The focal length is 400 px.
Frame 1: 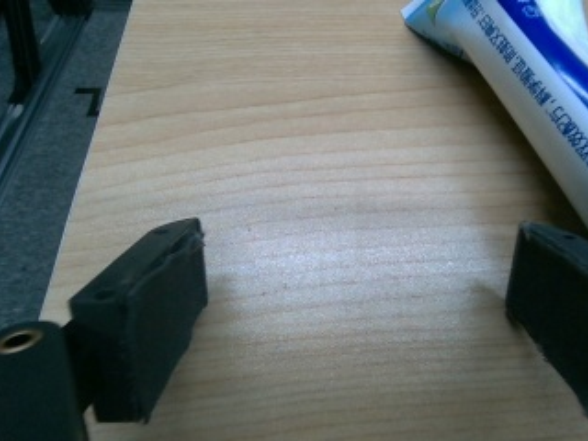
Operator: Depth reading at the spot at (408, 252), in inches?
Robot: 4.2
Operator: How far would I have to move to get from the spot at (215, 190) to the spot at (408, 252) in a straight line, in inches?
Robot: 2.3
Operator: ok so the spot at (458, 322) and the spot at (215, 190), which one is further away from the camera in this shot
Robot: spot at (215, 190)
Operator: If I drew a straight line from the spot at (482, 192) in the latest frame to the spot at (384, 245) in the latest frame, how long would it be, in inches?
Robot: 1.4
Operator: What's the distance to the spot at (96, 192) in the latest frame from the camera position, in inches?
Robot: 4.8
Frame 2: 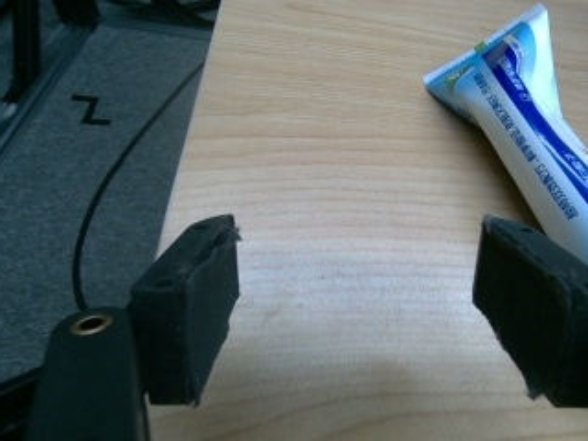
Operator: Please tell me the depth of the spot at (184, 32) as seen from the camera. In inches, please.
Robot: 48.5
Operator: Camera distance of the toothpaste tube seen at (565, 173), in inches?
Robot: 5.0
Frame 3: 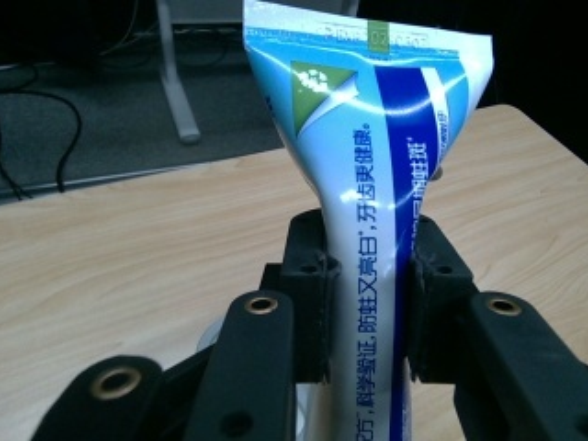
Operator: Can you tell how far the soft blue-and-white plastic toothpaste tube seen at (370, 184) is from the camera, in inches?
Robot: 3.4
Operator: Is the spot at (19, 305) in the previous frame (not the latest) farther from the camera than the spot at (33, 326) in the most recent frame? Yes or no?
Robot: Yes.
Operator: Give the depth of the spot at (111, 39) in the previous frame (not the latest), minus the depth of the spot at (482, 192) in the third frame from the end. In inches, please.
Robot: 42.2
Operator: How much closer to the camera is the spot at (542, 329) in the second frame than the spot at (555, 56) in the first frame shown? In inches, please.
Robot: 0.9
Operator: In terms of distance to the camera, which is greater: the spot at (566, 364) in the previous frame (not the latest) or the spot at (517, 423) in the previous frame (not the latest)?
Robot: spot at (517, 423) in the previous frame (not the latest)
